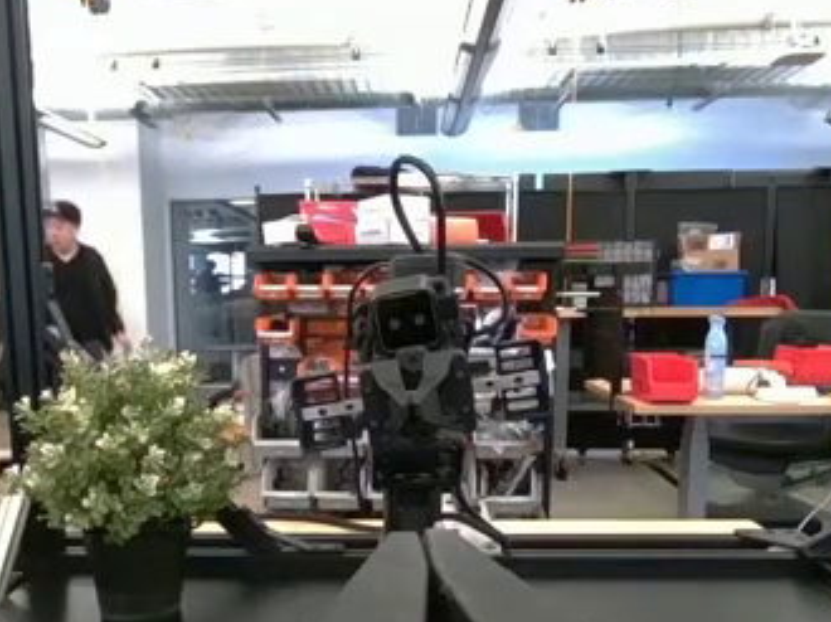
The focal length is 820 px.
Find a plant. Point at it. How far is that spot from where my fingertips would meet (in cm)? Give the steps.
Where the fingertips would meet: at (417, 562), depth ≈ 10.9 cm
Plant: at (129, 467), depth ≈ 56.8 cm
Forward = object depth - fingertip depth = 56.8 - 10.9 = 45.9 cm
Right of the fingertips ≈ -15.5 cm
Down from the fingertips ≈ 1.2 cm
Straight-line distance = √(forward² + right² + down²) = √(45.9² + (-15.5)² + 1.2²) = 48.5 cm
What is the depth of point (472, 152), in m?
4.628
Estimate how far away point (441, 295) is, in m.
0.581
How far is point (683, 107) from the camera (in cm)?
449.3
